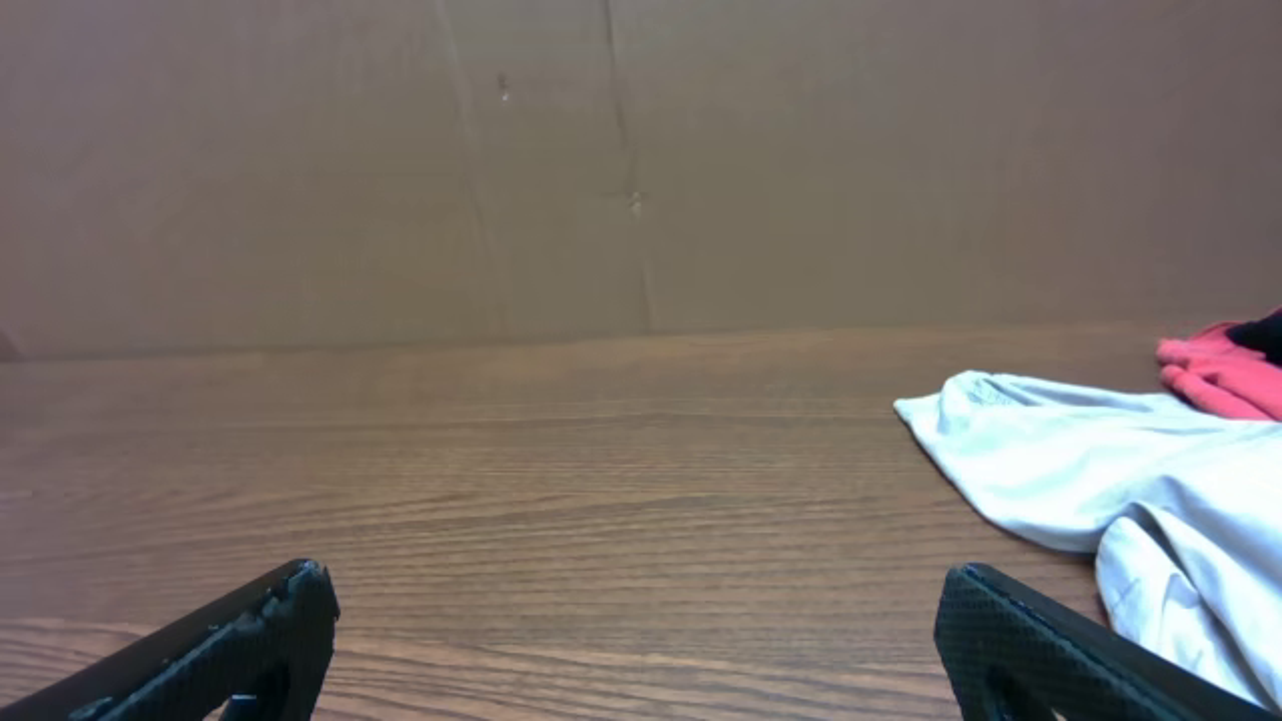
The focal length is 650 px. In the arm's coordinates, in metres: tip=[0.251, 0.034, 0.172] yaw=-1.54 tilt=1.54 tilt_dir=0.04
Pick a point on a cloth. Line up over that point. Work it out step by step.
Cloth: pixel (1128, 479)
Where the gripper would land: below the image
Error right in the image ~ 0.244 m
Error up in the image ~ 0.213 m
Image right, in the arm's axes = (cos(yaw), sin(yaw)) = (cos(-1.54), sin(-1.54)) = (0.031, -1.000)
Image up, in the arm's axes = (-sin(yaw), cos(yaw)) = (1.000, 0.031)
Move = error right * image right + error up * image up = 0.244 * (0.031, -1.000) + 0.213 * (1.000, 0.031) = (0.221, -0.237) m
New position = tip + move = (0.251, 0.034) + (0.221, -0.237) = (0.472, -0.203) m
Distance to move = sqrt(0.221**2 + (-0.237)**2) = 0.324 m
Lined up to begin with (within 0.02 m)? 0.324 >= 0.02, so no
